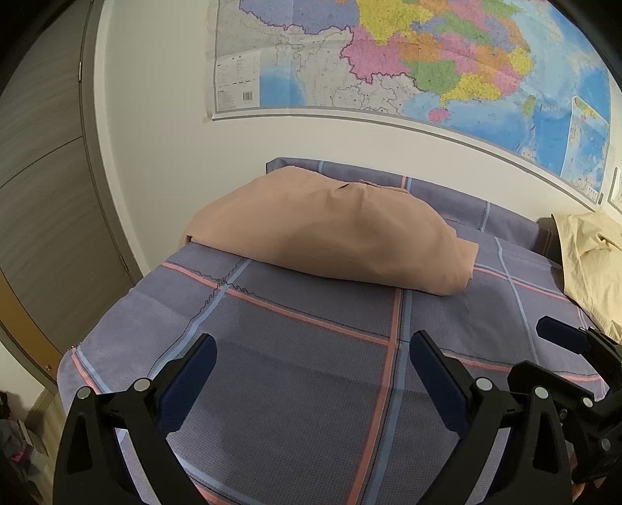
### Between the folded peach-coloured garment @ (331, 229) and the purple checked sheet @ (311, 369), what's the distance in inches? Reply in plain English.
roughly 5.7 inches

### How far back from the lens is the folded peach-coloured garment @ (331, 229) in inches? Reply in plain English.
9.9 inches.

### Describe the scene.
Two black gripper arms reach over a surface covered with a purple-grey fabric with pink and blue stripes. A folded tan cloth item lies towards the back, with a pale yellow cloth to the right. Behind are a white wall and a grey wood-look door.

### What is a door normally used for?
Closing off or entering a room

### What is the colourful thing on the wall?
A map

